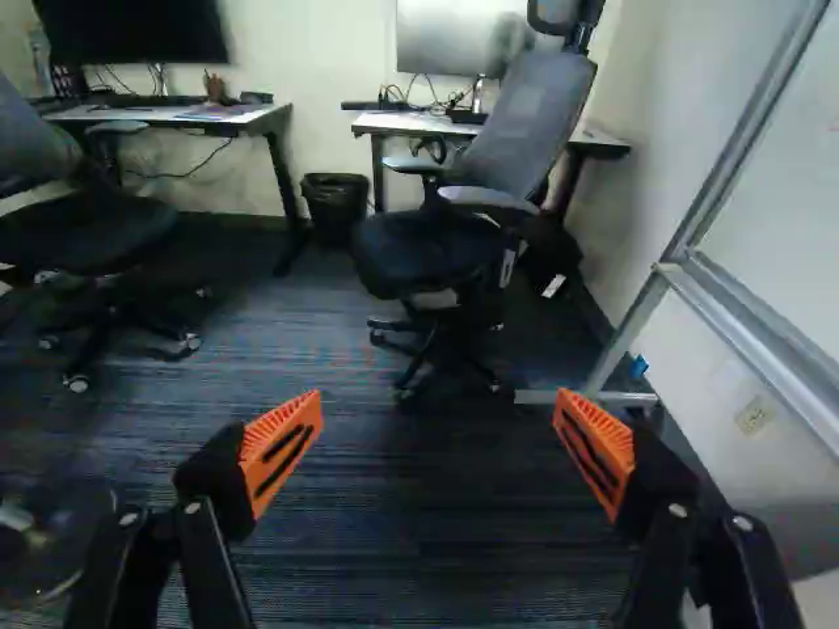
Estimate the bin near (337,197)'s real width, not how big it looks in the image.
33 centimeters
Figure out whether the chair near (439,249) or the desk near (382,123) is nearer the camera.
The chair
Distance of the bin near (337,197) from the lens?
180 centimeters
